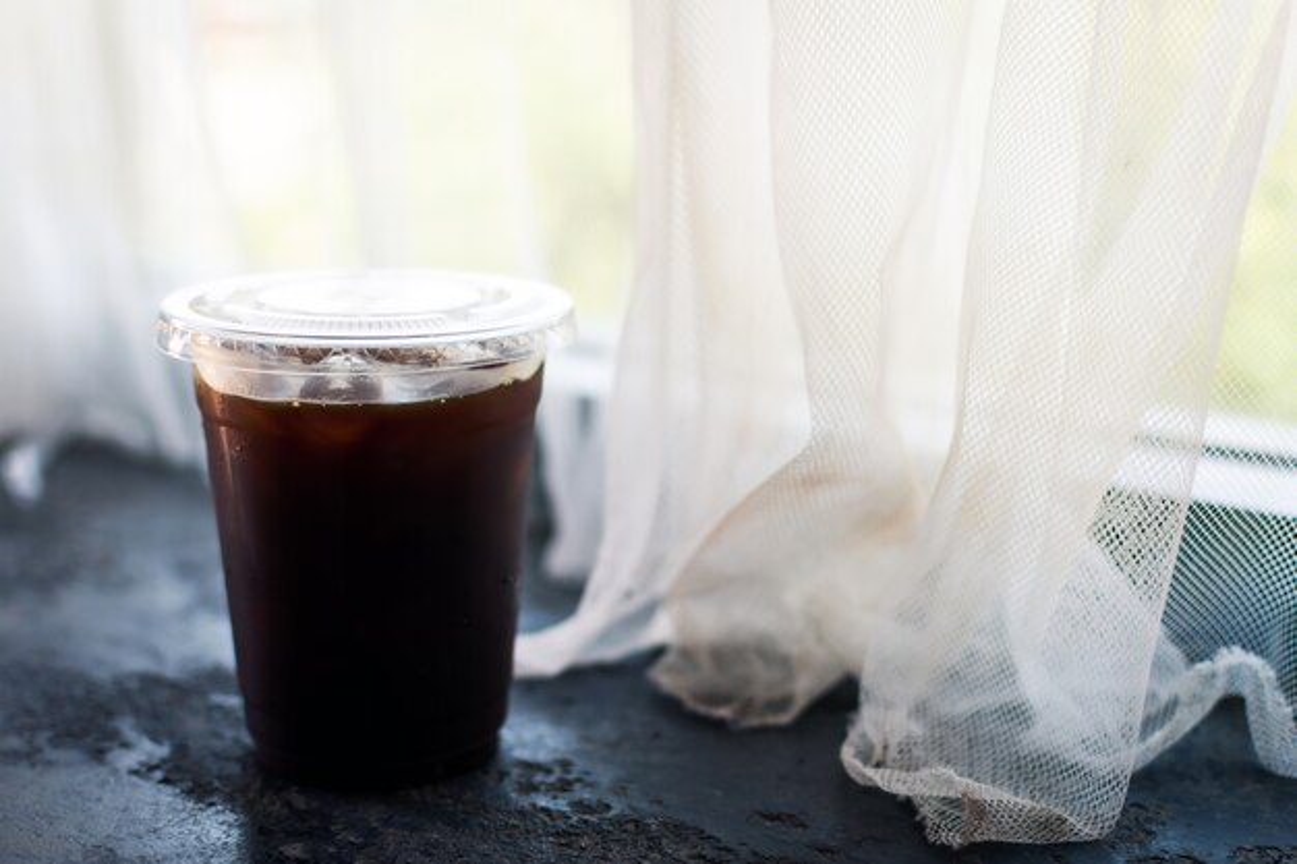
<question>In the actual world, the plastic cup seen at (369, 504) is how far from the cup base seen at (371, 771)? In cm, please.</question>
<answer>around 7.1 centimeters</answer>
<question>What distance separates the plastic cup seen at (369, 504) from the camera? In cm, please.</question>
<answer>around 51.0 centimeters</answer>
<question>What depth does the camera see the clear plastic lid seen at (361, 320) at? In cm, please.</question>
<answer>around 50.4 centimeters</answer>
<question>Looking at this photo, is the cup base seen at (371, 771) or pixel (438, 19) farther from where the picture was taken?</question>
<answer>pixel (438, 19)</answer>
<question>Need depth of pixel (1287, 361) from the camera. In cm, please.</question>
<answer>around 51.4 centimeters</answer>
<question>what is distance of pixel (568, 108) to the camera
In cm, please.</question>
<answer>around 64.6 centimeters</answer>
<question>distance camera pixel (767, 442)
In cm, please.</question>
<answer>around 56.6 centimeters</answer>
